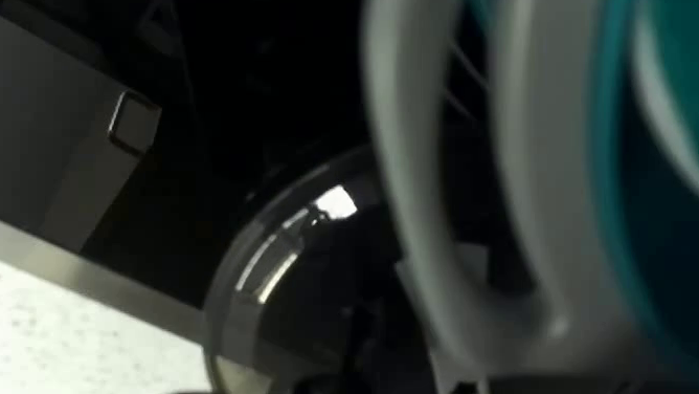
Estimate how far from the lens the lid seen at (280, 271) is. 15.9cm.
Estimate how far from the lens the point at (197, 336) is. 17.6cm.
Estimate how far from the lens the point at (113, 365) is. 18.4cm.
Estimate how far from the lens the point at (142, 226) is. 15.8cm.
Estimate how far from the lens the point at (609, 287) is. 6.8cm.
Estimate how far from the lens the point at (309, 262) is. 15.8cm.
